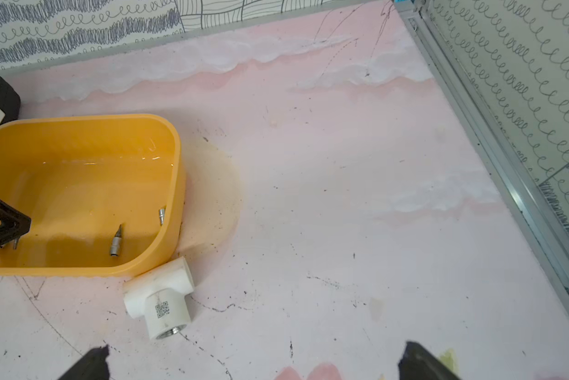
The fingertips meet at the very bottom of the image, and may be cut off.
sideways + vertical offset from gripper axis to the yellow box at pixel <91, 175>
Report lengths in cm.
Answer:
20.2 cm left, 7.4 cm down
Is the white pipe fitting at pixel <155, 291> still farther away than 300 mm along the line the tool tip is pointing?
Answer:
no
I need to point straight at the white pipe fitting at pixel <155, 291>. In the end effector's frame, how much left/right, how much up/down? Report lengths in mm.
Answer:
88 mm left, 118 mm down
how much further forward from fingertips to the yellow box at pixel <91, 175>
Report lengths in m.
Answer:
0.285 m
